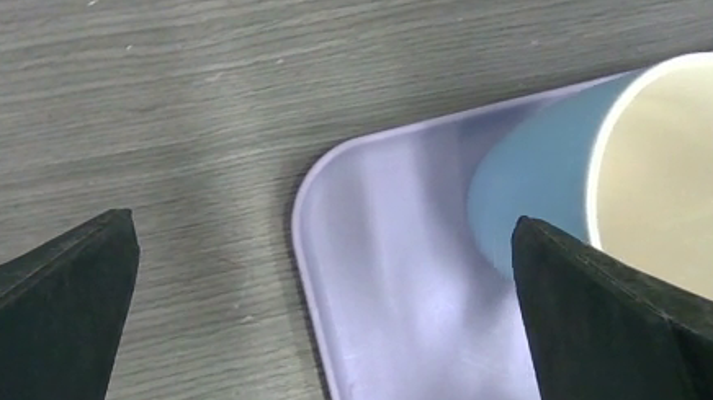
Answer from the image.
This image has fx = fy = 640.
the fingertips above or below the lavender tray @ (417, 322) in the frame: above
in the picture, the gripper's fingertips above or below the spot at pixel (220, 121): below
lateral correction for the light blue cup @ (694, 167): right
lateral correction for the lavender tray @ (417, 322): right
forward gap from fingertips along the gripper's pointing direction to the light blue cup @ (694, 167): 52 mm
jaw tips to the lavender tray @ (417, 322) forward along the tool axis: 28 mm
